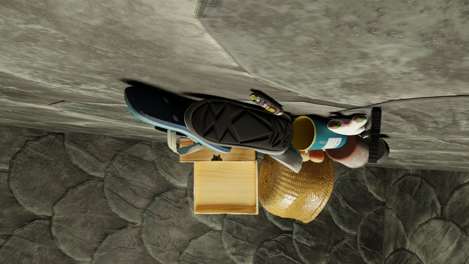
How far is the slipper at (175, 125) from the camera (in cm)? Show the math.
Edge pixels: (124, 90), (230, 150)
Physical size parallel to the image plane: about 25.0 cm
Apparent size = sqrt((230 - 124)^2 + (150 - 90)^2) = 122 px
Focal length: about 340 px
Distance = focal length * physical size / apparent size = 340 * 25.0 / 122 = 69.7 cm
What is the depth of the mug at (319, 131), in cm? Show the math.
Edge pixels: (292, 136), (346, 136)
Physical size parallel to the image plane: about 12.4 cm
Apparent size = 346 - 292 = 54 px
Distance = focal length * physical size / apparent size = 340 * 12.4 / 54 = 78.1 cm
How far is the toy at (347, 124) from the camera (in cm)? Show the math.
Edge pixels: (327, 127), (367, 120)
Physical size parallel to the image plane: about 8.6 cm
Apparent size = sqrt((367 - 327)^2 + (127 - 120)^2) = 41 px
Distance = focal length * physical size / apparent size = 340 * 8.6 / 41 = 71.3 cm
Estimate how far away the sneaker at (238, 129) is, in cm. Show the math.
Edge pixels: (184, 116), (293, 134)
Physical size parallel to the image plane: about 24.1 cm
Apparent size = sqrt((293 - 184)^2 + (134 - 116)^2) = 110 px
Distance = focal length * physical size / apparent size = 340 * 24.1 / 110 = 74.5 cm
